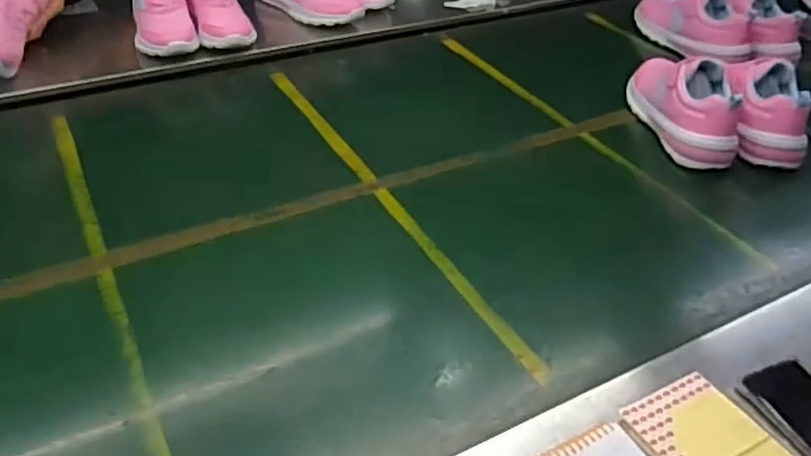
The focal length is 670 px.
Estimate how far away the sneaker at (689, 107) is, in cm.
100.1
